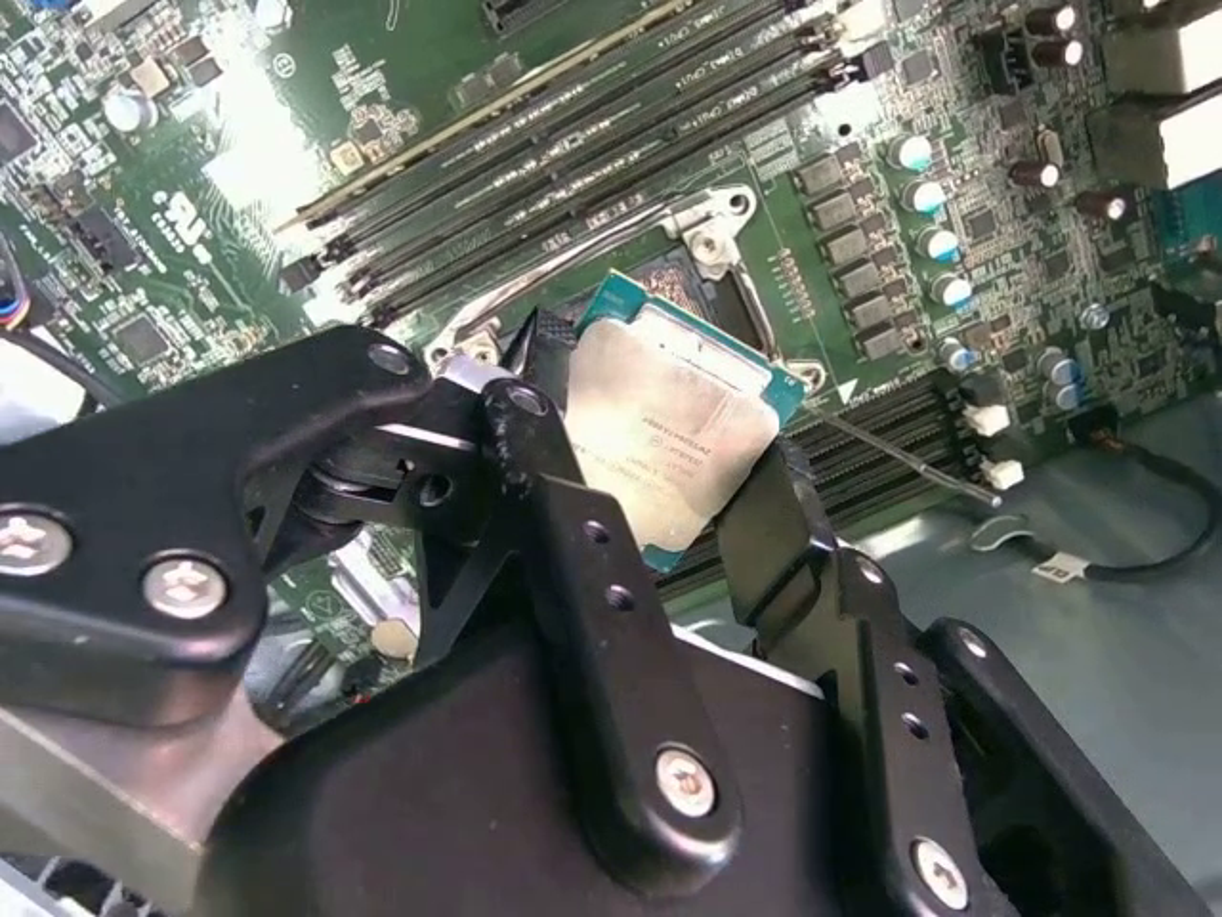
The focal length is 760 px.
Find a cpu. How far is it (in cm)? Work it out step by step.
Position in the image: (673, 430)
Endpoints: (571, 353), (740, 485)
Size in pixels = √((740 − 571)² + (485 − 353)²) = 214 px
Real size ≈ 4.2 cm
Distance from the camera = focal length × real size / size in pixels = 760 × 4.2 / 214 = 14.9 cm
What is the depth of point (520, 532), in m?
0.090
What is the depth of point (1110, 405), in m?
0.235
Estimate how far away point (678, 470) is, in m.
0.144
